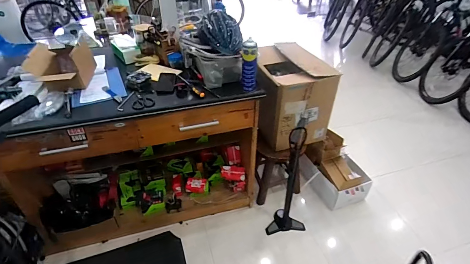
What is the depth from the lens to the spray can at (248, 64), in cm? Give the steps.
Edge pixels: (249, 37), (249, 91)
Physical size across the view ≈ 23.7 cm
Apparent size = 91 − 37 = 54 px
Focal length ≈ 280 px
Depth = focal length × physical size ÷ apparent size = 280 × 23.7 ÷ 54 = 122.9 cm
